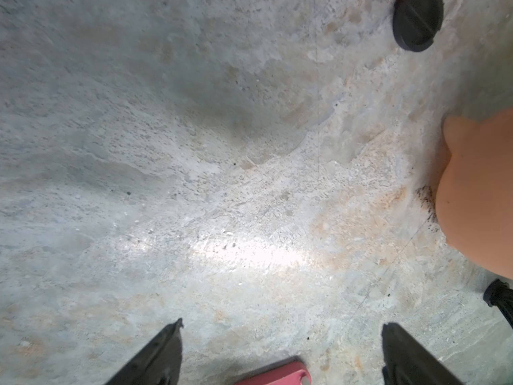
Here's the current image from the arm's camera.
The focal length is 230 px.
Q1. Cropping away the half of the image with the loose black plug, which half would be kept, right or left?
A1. left

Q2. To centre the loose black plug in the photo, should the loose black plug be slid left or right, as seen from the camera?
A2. left

